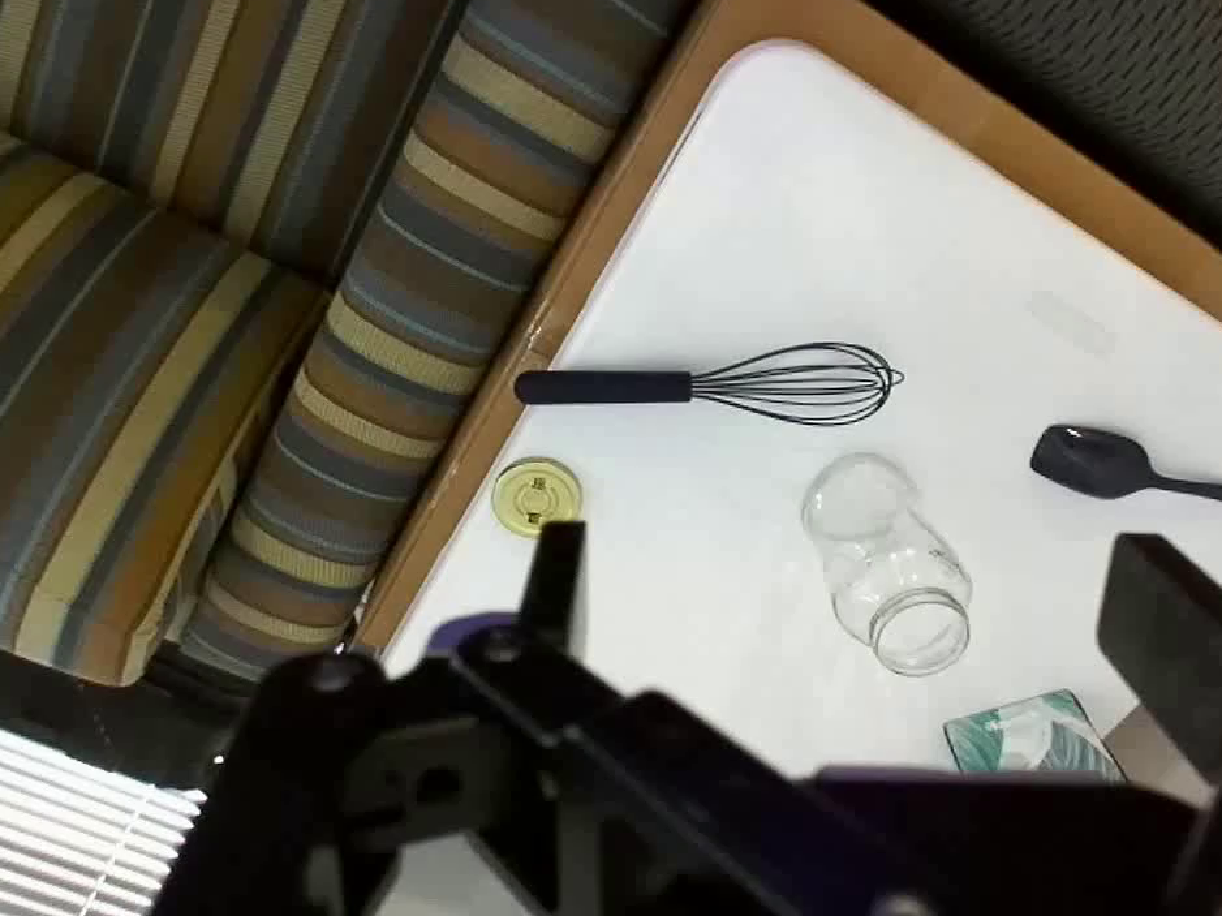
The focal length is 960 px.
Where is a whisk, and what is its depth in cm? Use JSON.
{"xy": [818, 383], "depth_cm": 68.9}
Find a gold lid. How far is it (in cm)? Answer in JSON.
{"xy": [536, 490], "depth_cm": 71.7}
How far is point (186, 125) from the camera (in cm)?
85.8
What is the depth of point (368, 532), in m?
0.807
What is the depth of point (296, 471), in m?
0.785
